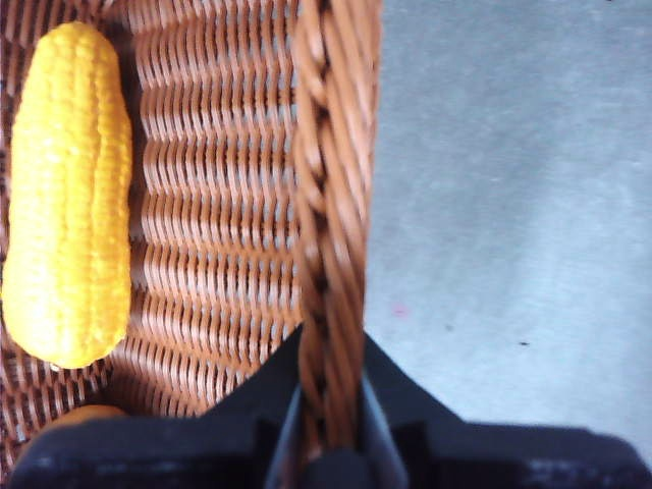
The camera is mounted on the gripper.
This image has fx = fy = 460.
[request] the depth at the corn at (66, 265), in cm?
[reply] 18.8
[request] Longest side of the corn at (66, 265) — how long, in cm?
[reply] 14.6
